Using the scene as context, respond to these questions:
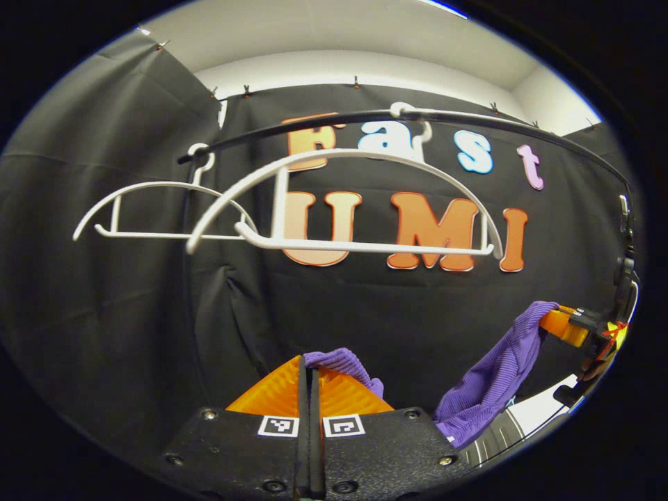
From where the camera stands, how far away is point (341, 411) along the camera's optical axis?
7.3 centimetres

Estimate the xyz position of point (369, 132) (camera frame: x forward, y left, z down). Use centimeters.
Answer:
(80.3, -16.0, -55.7)

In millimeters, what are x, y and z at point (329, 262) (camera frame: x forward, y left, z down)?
(812, 16, 51)

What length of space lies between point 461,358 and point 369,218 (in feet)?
2.429

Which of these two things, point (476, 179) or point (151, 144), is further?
point (476, 179)

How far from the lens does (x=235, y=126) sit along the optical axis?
0.858 m

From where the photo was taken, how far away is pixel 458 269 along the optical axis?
722 mm

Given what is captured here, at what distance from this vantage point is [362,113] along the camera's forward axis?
223 mm

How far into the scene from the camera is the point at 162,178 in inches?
19.41

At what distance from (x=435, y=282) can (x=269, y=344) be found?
757 mm

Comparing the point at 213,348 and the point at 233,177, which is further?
the point at 233,177

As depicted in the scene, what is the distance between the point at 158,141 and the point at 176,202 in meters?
0.250

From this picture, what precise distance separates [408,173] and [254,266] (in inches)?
29.21

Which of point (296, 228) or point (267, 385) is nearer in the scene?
point (267, 385)

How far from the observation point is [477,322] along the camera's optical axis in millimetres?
686

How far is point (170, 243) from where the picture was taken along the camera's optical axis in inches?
21.33

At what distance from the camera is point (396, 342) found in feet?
2.590
